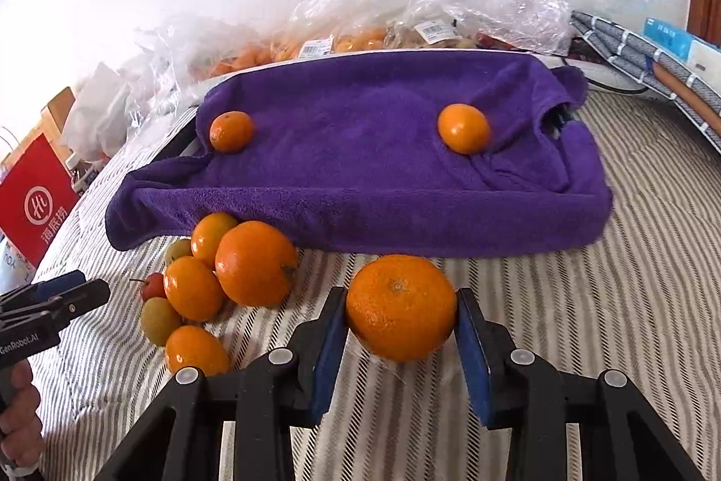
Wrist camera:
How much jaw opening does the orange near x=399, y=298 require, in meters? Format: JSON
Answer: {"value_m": 0.038}
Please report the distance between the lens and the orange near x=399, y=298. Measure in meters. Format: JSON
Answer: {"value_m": 0.102}
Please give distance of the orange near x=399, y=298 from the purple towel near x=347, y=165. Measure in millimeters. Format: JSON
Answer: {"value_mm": 135}
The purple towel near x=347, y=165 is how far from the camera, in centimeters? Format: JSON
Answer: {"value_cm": 21.7}
